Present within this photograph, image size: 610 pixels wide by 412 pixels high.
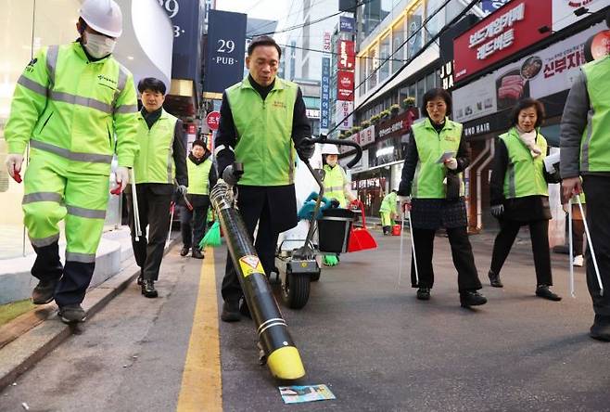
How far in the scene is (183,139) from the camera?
14.9ft

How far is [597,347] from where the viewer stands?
2686 millimetres

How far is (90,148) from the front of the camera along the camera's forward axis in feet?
9.20

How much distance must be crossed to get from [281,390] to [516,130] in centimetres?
373

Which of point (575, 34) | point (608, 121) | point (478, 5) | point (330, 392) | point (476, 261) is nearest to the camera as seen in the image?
point (330, 392)

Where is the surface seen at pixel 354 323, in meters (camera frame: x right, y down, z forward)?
(0.34, 0.80, 3.22)

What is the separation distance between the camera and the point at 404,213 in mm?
4539

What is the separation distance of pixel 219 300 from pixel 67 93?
76.7 inches

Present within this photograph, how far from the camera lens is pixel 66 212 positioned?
2.72 meters

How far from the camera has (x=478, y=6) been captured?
1427cm

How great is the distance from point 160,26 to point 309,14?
180ft

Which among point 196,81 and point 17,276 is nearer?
point 17,276

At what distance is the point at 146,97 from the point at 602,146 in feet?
11.7

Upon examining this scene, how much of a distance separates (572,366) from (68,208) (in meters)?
2.86

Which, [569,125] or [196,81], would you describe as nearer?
[569,125]

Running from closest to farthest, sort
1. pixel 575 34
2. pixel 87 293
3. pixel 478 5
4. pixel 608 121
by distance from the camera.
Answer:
1. pixel 608 121
2. pixel 87 293
3. pixel 575 34
4. pixel 478 5

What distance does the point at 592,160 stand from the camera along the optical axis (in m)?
2.85

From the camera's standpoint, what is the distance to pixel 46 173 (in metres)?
2.64

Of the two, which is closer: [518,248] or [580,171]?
[580,171]

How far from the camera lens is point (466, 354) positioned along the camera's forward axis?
99.2 inches

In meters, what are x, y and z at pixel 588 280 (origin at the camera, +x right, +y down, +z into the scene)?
(1.79, 0.47, 2.96)

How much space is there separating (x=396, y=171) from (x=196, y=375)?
60.0 ft

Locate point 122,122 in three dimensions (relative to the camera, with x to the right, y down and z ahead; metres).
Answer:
(-1.18, -0.54, 3.04)
